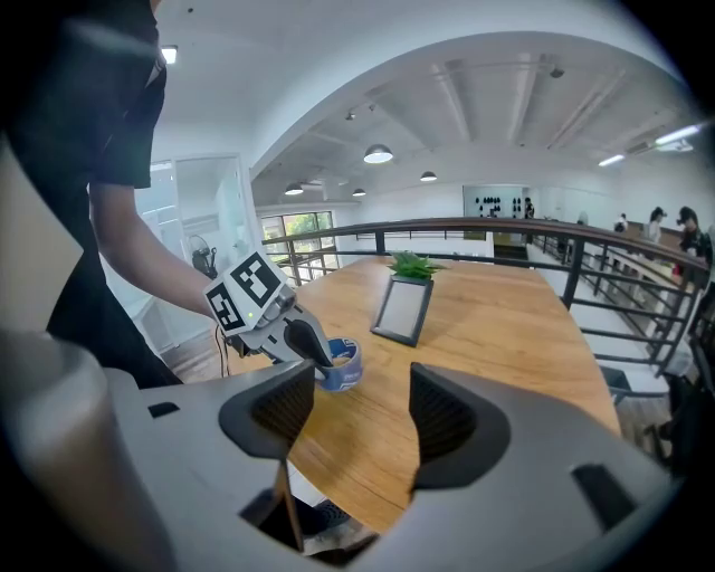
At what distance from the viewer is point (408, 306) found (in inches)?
14.48

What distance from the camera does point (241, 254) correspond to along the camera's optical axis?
2.69 m

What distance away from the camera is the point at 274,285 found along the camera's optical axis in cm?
19.9

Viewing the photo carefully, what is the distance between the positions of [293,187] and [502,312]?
5040 mm

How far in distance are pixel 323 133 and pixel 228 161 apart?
8.053 ft

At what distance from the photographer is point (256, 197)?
3791mm

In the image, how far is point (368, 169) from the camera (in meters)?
5.44

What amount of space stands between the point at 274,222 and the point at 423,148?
5.13 meters

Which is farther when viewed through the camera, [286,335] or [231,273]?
[286,335]

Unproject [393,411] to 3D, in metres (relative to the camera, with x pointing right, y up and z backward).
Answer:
(0.050, -0.190, -0.209)

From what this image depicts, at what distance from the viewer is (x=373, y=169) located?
5.45 meters

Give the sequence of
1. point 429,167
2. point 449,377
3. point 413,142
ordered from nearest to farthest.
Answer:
point 449,377 < point 413,142 < point 429,167

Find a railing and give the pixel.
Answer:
(558, 229)

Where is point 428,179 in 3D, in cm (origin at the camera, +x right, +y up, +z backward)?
(208.1, 308.6, -447.2)

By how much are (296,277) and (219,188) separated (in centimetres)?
251.5

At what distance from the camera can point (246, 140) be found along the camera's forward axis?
180.0cm

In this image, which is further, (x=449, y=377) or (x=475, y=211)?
(x=475, y=211)

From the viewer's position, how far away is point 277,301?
0.21 metres
